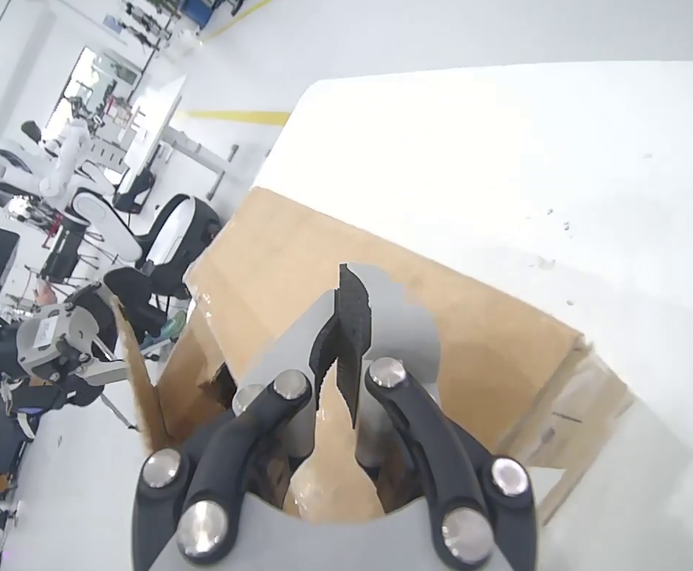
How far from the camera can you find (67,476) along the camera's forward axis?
9.542ft

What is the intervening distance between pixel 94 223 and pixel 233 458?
7.932 feet

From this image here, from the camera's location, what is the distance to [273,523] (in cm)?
5.8

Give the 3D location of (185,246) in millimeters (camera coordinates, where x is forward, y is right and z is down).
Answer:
(2054, -968, -230)

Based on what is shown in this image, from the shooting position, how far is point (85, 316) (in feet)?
1.154

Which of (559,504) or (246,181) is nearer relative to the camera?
(559,504)

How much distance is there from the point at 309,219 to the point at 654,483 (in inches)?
10.69

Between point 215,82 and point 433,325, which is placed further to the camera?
point 215,82

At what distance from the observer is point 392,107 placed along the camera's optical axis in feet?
1.658

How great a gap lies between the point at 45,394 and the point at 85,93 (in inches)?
265.71

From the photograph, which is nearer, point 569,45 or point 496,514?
point 496,514

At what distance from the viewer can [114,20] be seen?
510.9 centimetres

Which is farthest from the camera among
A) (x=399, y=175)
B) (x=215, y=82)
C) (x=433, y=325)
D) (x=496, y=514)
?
(x=215, y=82)

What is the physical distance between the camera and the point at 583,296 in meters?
0.255

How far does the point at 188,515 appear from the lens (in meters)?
0.056

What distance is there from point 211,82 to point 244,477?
4.778 meters

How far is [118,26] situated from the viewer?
5145 mm

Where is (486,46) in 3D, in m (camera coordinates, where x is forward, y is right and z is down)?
(1.268, 0.510, -0.882)

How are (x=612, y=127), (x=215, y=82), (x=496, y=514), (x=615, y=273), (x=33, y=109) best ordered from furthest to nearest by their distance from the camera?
(x=33, y=109), (x=215, y=82), (x=612, y=127), (x=615, y=273), (x=496, y=514)

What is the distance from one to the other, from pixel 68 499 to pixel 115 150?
3603mm

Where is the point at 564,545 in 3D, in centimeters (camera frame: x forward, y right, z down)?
(21.1, 14.0, 16.7)

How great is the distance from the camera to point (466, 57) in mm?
1322

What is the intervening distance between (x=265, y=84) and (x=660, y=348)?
310.0 cm
